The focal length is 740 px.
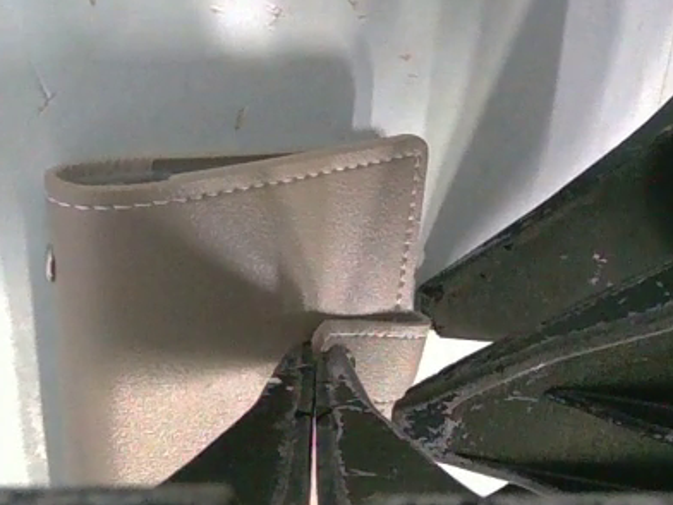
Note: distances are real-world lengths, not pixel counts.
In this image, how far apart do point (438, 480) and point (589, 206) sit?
0.334ft

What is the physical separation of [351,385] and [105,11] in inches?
2.84

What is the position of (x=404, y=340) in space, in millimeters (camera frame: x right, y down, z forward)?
(15, 20, 166)

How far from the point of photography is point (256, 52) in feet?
0.449

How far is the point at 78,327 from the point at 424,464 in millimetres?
68

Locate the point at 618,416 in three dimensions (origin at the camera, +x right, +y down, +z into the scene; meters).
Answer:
(0.051, 0.030, 0.133)

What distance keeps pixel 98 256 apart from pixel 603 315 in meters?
0.086

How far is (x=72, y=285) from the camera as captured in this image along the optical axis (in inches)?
4.86

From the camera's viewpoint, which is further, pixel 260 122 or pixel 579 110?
pixel 579 110

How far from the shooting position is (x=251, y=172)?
129 millimetres

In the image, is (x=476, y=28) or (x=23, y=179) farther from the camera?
(x=476, y=28)

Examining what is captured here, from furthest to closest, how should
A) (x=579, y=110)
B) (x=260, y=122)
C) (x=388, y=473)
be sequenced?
(x=579, y=110)
(x=260, y=122)
(x=388, y=473)

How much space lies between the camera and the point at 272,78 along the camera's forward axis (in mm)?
141

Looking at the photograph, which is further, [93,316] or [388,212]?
[388,212]

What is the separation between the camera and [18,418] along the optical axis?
13.9cm

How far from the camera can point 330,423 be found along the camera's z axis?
0.102 meters

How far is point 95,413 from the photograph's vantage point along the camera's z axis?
133 millimetres

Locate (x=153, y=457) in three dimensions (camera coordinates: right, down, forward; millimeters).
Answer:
(-36, 40, 142)

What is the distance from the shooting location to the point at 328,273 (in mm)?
148

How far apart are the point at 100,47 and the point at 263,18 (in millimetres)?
30

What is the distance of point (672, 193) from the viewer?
6.37 inches

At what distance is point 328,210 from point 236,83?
0.095ft

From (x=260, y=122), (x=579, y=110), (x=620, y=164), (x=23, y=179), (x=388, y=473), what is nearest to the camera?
(x=388, y=473)
